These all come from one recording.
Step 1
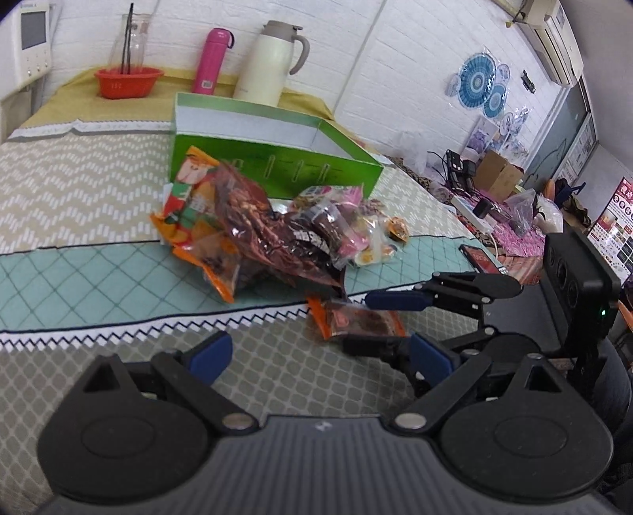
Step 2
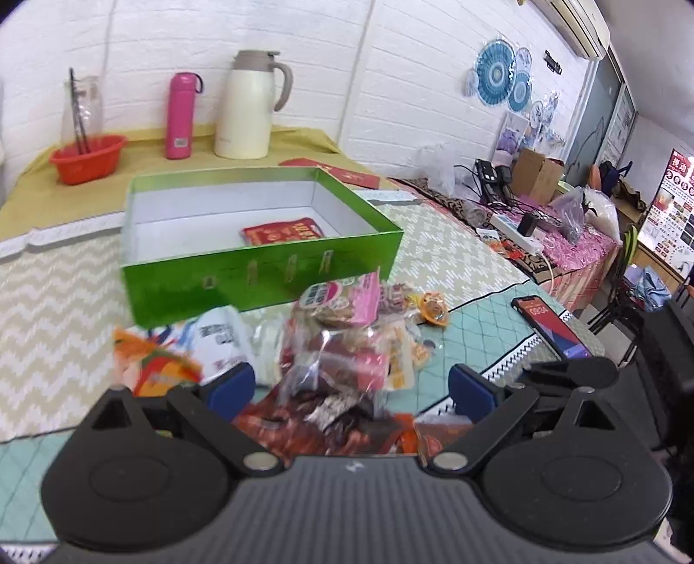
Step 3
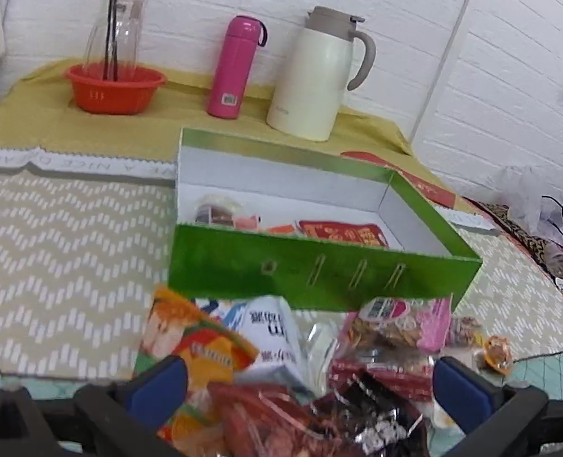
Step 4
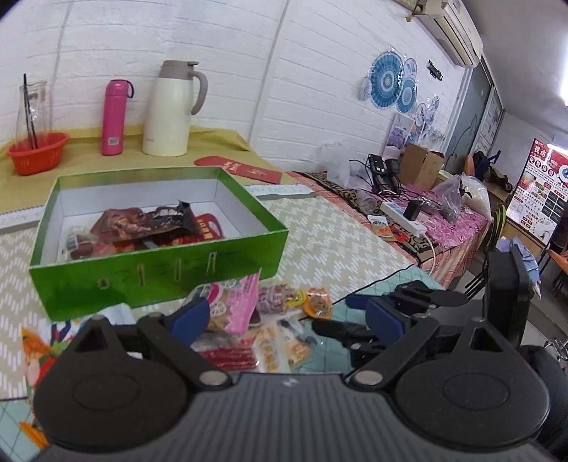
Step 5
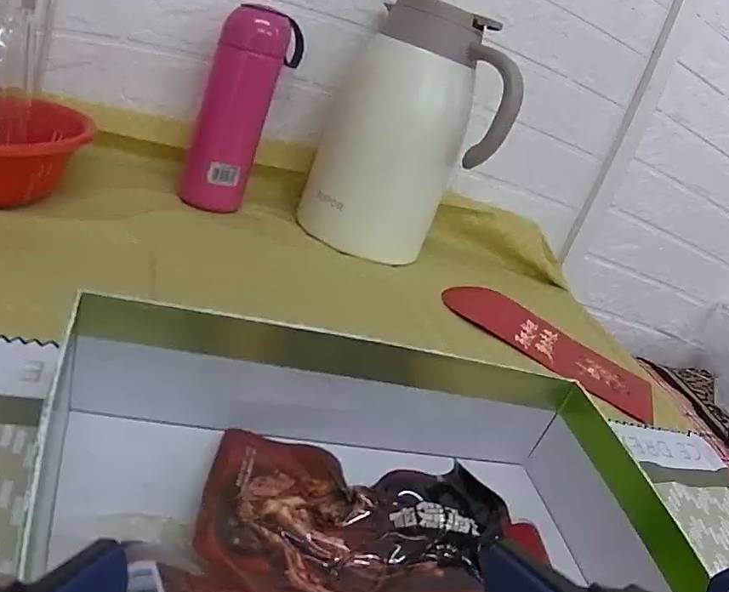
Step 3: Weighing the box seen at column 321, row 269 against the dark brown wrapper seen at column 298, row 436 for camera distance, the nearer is the dark brown wrapper.
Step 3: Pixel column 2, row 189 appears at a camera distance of 37.0 centimeters.
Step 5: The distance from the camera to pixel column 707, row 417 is 80.6 centimeters.
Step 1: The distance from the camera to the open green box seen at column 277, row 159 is 31.5 centimeters.
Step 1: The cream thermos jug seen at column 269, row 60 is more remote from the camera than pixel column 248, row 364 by 44.5 centimeters.
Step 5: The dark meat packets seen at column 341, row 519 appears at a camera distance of 26.8 centimeters.
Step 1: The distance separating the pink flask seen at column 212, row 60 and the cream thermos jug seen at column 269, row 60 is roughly 15.2 centimeters.
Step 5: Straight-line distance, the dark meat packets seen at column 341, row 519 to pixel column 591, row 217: 66.1 centimeters.
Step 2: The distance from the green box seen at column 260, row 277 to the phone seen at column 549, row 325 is 37.0 centimeters.
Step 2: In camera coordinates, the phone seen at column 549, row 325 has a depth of 38.7 centimeters.
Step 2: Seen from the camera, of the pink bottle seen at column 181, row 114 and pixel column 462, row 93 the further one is pixel column 462, row 93.
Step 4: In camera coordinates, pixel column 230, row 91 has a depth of 73.9 centimeters.
